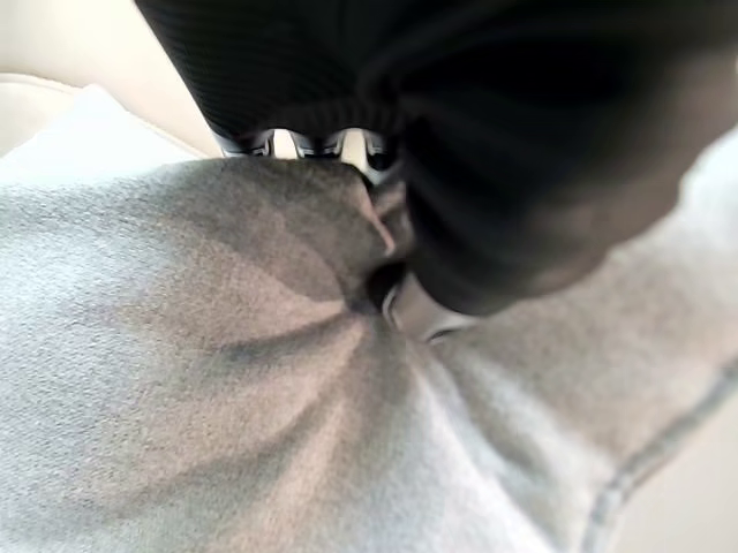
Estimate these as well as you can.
Can you tell how far the spot at (9, 410) is from the camera? Give it in metres. Digits only.
=> 0.078
At what distance from the camera does the spot at (338, 514) appear? Give it in metres. Digits only.
=> 0.090
Need to know how much deeper the spot at (552, 441) is than the spot at (135, 383). Give it in metres. Digits only.
=> 0.033
Checking: how far is the spot at (378, 96) from my camera right now? Give it in metres. Digits only.
=> 0.062
nearer the camera? the spot at (280, 174) or the spot at (625, 347)
=> spot at (280, 174)
Tell me the distance between the spot at (338, 514) and the spot at (9, 410). Give it in metres. Digits only.
=> 0.077
